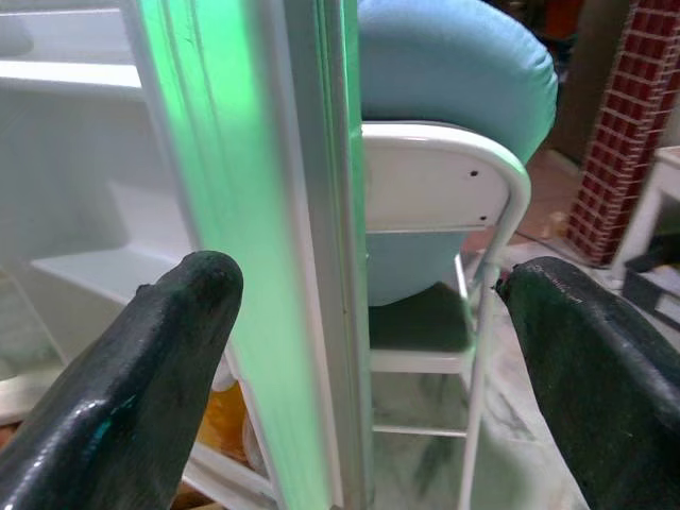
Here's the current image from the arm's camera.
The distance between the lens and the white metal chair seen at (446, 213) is 0.540 m.
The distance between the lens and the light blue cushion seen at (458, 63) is 0.409 m.
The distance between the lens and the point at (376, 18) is 0.393 m.
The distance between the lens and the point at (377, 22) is 0.394 m.
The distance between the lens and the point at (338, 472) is 0.522 m.
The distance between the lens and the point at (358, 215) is 0.330 m.
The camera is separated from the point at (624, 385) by 0.063 m.
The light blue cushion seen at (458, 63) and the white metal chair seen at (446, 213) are 0.188 m apart.
